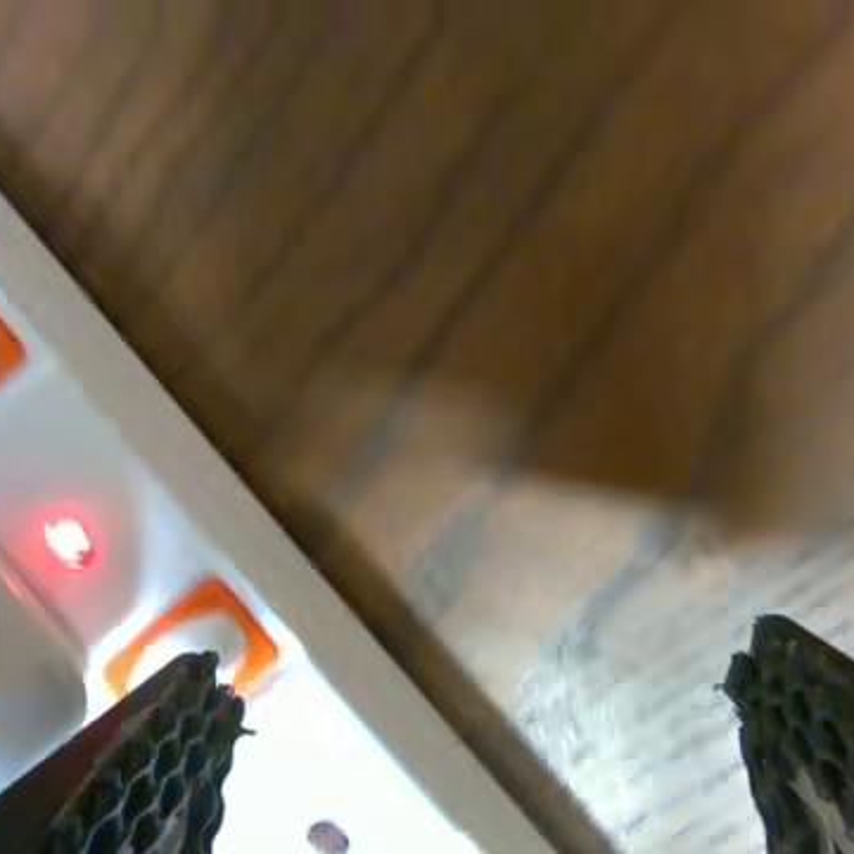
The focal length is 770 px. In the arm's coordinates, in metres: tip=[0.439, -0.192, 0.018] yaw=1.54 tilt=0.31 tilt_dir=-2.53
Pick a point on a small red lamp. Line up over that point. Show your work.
Small red lamp: at (65, 544)
Where the gripper would land: (489, 608)
Offset right in the image ≈ -0.057 m
Offset up in the image ≈ 0.014 m
Image right, in the arm's axes = (cos(yaw), sin(yaw)) = (cos(1.54), sin(1.54)) = (0.031, 1.000)
Image up, in the arm's axes = (-sin(yaw), cos(yaw)) = (-1.000, 0.031)
Move = offset right × image right + offset up × image up = -0.057 × (0.031, 1.000) + 0.014 × (-1.000, 0.031) = (-0.016, -0.057) m
Goal = tip + move = (0.439, -0.192) + (-0.016, -0.057) = (0.423, -0.249) m
Distance to move = √((-0.016)² + (-0.057)²) = 0.059 m
Lined up before the move (within 0.02 m)? 0.059 ≥ 0.02, so no
